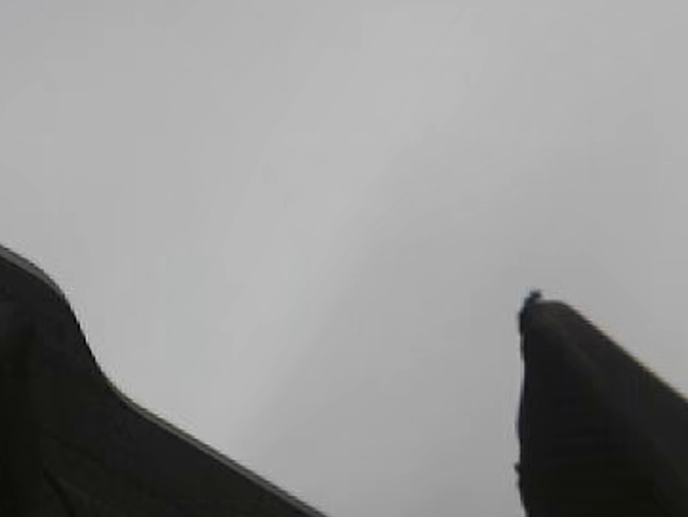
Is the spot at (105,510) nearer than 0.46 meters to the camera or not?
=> nope
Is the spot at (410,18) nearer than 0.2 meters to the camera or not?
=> nope
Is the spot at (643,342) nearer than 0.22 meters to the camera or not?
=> nope
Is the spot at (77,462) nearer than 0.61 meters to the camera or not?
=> nope
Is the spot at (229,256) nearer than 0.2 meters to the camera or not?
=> nope
